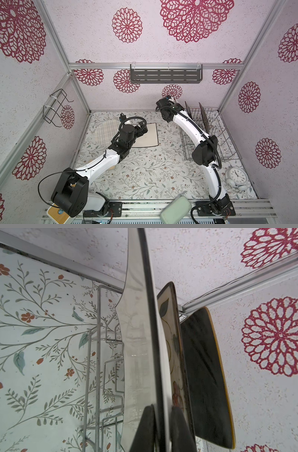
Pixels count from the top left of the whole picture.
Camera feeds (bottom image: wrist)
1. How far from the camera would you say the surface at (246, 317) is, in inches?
18 inches or so.
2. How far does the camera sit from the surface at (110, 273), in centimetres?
Roughly 40 centimetres from the viewpoint.
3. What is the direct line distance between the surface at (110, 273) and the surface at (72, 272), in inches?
4 inches
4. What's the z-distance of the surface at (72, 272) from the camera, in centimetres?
33 centimetres, roughly.
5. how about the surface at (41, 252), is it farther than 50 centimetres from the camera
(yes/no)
No.
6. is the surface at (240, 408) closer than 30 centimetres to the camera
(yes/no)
No.
